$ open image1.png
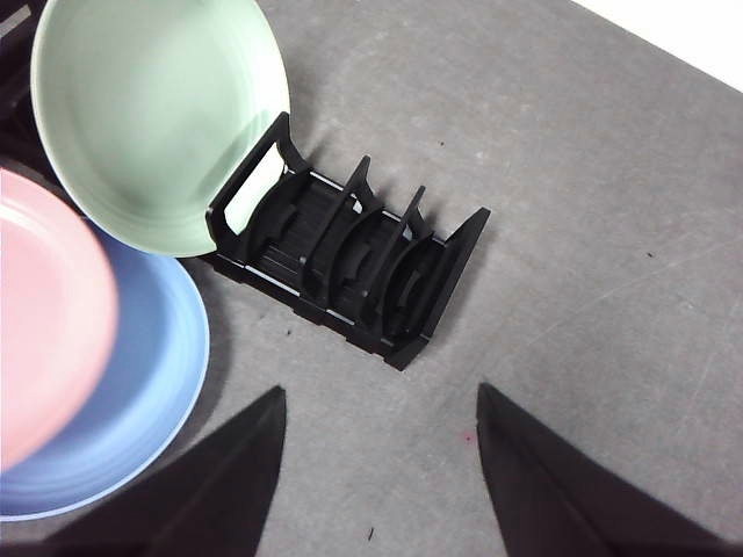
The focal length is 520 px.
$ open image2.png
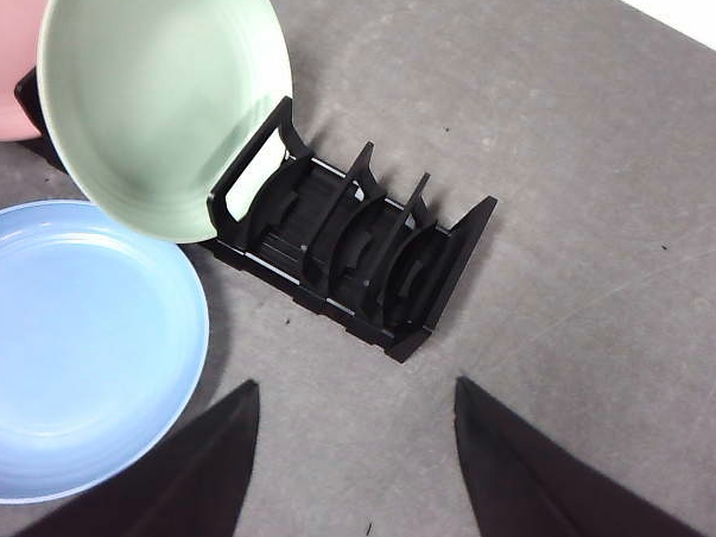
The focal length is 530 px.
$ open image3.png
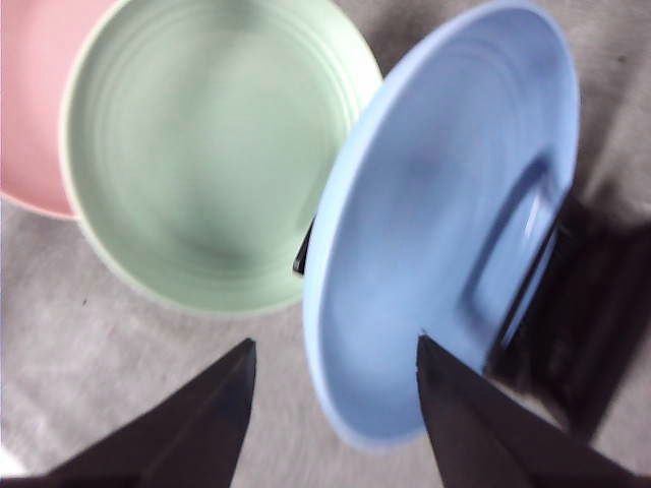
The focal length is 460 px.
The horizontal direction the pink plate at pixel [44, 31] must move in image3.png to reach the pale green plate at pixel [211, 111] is right.
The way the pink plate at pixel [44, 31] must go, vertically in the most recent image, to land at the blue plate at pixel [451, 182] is down.
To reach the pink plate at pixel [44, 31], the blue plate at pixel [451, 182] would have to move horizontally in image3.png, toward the left.
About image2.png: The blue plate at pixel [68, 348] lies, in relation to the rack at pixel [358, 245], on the left side of it in the image.
